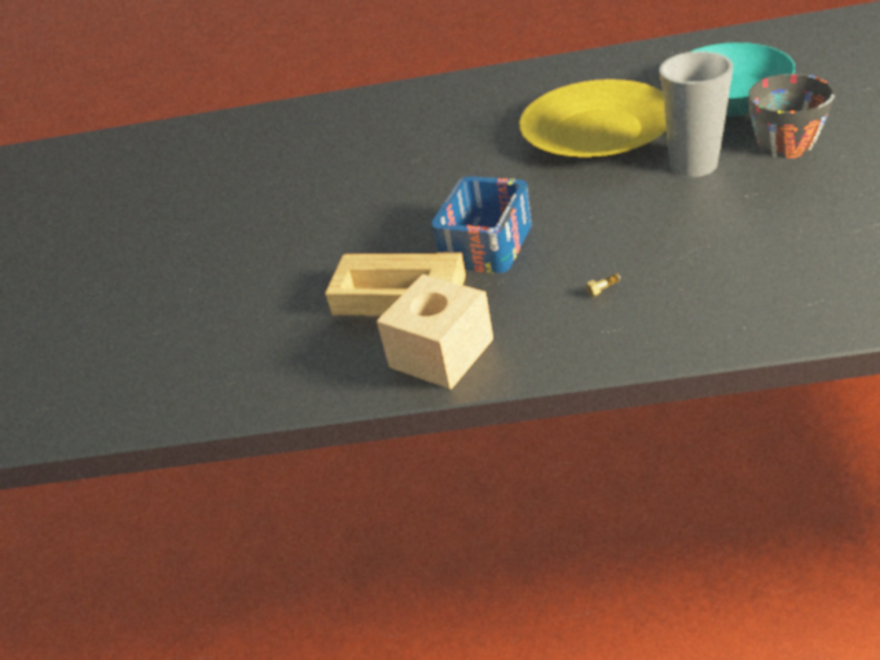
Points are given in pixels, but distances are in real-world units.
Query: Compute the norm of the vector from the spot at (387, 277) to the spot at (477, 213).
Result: Around 13.3 cm.
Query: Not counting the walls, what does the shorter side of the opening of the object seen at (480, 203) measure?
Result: Around 5.7 cm.
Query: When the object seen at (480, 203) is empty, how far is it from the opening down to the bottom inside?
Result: Around 3.9 cm.
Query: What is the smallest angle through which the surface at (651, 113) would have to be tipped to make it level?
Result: Around 28 deg.
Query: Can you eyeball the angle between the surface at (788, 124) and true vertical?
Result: Around 10 deg.
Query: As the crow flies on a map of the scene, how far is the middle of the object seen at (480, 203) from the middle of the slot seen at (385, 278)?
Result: Around 11.7 cm.
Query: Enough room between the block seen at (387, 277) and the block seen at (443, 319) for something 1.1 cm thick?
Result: No.
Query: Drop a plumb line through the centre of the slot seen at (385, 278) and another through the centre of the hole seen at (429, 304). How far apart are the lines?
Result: Around 9.0 cm.
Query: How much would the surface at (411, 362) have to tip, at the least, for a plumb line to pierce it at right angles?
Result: Around 90 deg.
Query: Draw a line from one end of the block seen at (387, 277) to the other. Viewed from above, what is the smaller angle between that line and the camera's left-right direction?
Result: Around 12 deg.
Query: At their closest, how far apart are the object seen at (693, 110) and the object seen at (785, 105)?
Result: Around 2.9 cm.
